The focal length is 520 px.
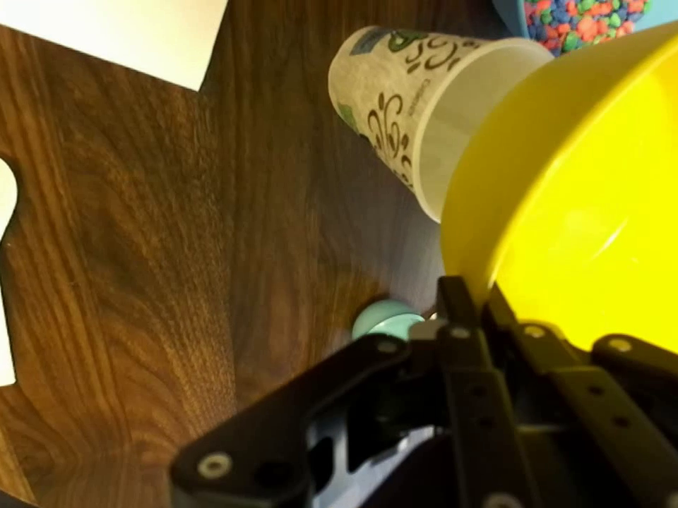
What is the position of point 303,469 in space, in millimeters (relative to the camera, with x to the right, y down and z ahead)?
(-6, 36, 87)

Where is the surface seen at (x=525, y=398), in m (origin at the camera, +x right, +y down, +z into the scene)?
(0.042, 0.033, 0.114)

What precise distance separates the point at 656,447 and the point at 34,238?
0.290 m

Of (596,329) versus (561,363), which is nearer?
(561,363)

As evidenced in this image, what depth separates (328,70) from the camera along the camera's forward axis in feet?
0.997

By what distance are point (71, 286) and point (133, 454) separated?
152 millimetres

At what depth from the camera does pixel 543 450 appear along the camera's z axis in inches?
3.45

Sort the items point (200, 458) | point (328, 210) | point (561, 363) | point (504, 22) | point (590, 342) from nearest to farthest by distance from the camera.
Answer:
1. point (200, 458)
2. point (561, 363)
3. point (590, 342)
4. point (504, 22)
5. point (328, 210)

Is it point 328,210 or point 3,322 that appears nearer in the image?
point 3,322

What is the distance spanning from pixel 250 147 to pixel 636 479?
0.270 meters

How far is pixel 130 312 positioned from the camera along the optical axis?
32.6 centimetres

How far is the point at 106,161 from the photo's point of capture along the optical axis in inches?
10.81

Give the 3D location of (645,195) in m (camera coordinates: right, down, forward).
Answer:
(0.145, -0.028, 0.236)

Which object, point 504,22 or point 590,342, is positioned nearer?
point 590,342

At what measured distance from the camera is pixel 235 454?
0.088 meters

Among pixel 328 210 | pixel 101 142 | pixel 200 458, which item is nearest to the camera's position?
pixel 200 458

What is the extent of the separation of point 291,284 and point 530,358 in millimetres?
271

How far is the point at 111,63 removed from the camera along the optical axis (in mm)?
253

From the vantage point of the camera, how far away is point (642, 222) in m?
0.241

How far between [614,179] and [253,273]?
226 millimetres

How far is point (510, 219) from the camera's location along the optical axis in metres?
0.131

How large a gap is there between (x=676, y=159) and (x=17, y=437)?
0.398 m

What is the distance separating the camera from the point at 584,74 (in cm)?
13.6
